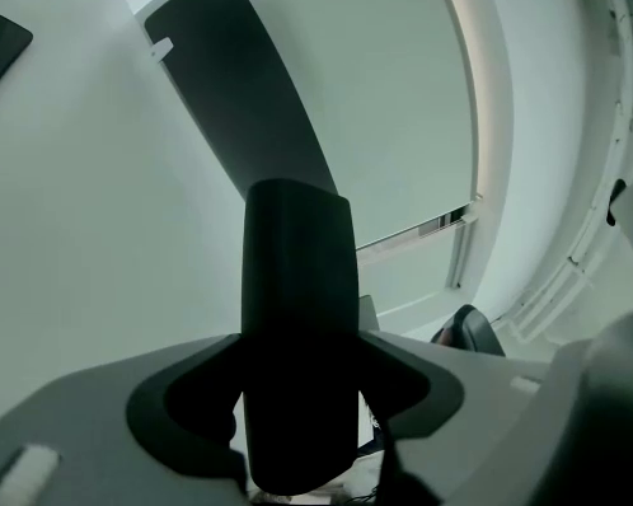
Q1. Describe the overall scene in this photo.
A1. A wide-angle, tilted view shows a pale indoor room with white walls and ceiling surfaces. A large dark, blocky shape stands in the middle foreground, with a dark curved panel extending above it. Pale grey surfaces spread across the bottom, and a small dark rounded object sits to the right of centre.

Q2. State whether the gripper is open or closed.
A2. It's not clear from this view whether the gripper is open or closed.

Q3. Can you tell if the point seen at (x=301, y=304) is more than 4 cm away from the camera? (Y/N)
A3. Y

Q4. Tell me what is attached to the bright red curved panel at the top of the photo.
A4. The panel is dark grey or black, not red; a small white tab is at its edge.

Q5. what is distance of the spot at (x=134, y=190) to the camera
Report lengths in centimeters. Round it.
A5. 18 cm

